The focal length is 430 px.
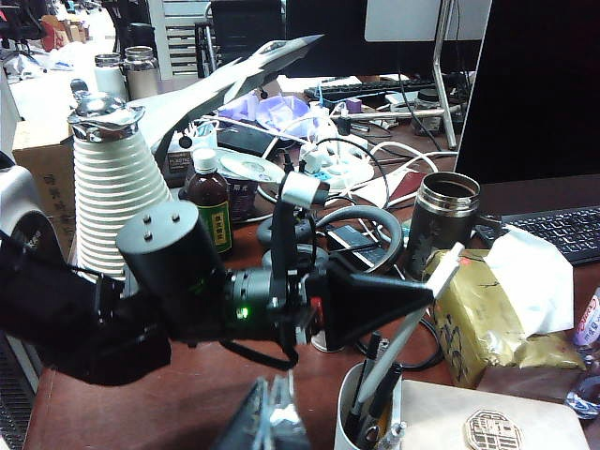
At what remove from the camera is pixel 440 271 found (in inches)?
12.52

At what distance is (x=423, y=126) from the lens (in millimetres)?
1079

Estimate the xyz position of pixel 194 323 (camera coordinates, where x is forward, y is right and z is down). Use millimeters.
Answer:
(321, -83, 75)

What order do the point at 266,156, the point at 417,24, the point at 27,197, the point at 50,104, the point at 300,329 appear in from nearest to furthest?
the point at 300,329, the point at 27,197, the point at 266,156, the point at 417,24, the point at 50,104

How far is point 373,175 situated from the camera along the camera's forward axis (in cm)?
90.5

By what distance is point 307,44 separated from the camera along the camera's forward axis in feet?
2.285

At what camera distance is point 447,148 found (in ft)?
3.438

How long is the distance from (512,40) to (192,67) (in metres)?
2.432

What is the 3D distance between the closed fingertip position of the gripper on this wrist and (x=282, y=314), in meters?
0.205

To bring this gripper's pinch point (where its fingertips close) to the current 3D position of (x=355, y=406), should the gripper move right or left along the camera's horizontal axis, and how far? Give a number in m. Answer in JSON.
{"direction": "right", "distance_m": 0.052}

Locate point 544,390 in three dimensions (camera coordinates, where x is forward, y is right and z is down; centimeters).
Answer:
(43.3, 24.2, 16.9)

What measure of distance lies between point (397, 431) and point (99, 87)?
3.031 ft

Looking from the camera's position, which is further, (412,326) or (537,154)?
(537,154)

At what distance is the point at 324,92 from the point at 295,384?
38.94 inches

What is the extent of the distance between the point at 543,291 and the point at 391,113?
2.533 feet

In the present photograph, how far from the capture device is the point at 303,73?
1.059m

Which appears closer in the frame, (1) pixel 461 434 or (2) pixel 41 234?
(1) pixel 461 434

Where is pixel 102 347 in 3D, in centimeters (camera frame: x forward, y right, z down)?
(30.8, -14.6, 8.9)

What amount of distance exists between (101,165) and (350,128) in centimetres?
69.2

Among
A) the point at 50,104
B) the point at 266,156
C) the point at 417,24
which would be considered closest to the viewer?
the point at 266,156

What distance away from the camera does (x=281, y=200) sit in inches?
11.91

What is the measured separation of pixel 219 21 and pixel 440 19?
1.788 m

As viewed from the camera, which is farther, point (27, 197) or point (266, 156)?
point (266, 156)

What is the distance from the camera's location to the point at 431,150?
104.4 centimetres

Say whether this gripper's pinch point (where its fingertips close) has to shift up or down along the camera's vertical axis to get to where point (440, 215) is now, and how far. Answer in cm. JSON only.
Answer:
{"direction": "up", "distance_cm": 4.8}

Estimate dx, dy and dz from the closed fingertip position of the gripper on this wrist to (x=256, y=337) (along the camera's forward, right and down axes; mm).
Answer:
(227, -28, 49)

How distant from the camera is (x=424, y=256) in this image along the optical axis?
60.5 cm
